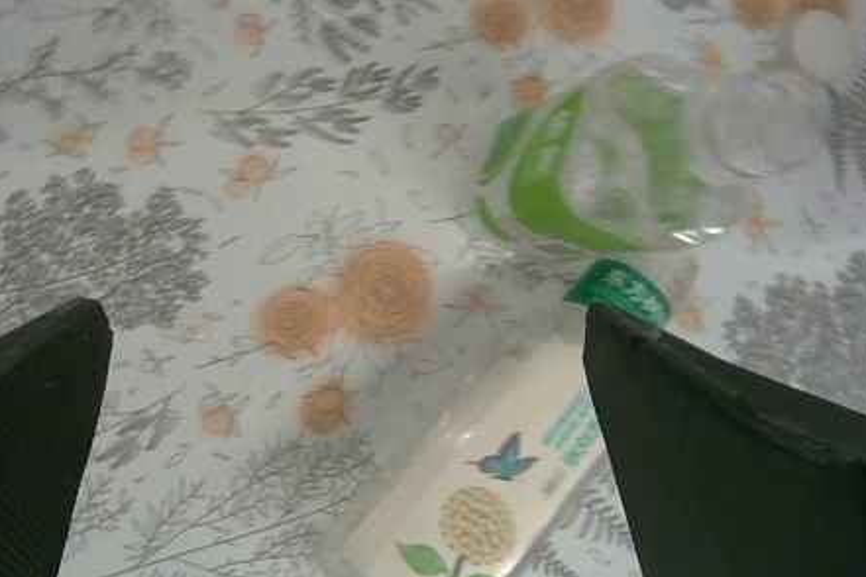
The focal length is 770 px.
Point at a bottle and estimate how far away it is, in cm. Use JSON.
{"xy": [639, 159], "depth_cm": 23.3}
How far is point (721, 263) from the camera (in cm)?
38.0
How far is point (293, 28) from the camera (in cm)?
34.5
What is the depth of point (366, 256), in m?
0.341
